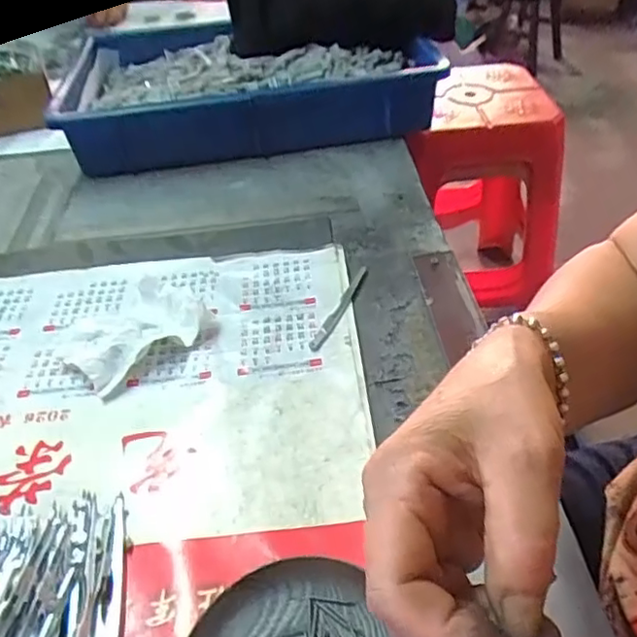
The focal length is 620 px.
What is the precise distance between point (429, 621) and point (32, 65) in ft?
2.968

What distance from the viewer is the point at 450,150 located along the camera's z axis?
3.603 ft

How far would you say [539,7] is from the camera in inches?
92.95

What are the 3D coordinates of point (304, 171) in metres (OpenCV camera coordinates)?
(-0.015, -0.161, 0.679)

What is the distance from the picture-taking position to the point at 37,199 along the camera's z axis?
2.241 feet

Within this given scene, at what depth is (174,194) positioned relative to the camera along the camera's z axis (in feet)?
2.199

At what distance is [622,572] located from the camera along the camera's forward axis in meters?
0.387

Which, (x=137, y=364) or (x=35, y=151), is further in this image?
(x=35, y=151)

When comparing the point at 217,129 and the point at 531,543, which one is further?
the point at 217,129

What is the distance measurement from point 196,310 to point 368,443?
172 mm

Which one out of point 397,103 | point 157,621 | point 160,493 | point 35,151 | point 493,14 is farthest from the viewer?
point 493,14

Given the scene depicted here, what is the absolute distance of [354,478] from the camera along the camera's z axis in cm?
37.9

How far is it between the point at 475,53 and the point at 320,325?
216.0cm

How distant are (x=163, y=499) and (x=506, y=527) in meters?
0.245

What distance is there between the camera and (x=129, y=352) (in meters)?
0.470

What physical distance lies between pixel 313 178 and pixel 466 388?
0.473 meters

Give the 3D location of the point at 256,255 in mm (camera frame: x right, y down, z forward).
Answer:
(-56, -57, 561)

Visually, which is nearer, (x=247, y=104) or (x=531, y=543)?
(x=531, y=543)

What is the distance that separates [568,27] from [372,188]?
2121 mm

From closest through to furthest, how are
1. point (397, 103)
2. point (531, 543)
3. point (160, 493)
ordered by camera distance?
point (531, 543) → point (160, 493) → point (397, 103)

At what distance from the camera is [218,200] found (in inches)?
25.47

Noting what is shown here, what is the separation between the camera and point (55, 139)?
2.543 feet

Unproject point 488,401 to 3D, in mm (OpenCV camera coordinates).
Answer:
(61, 30, 222)
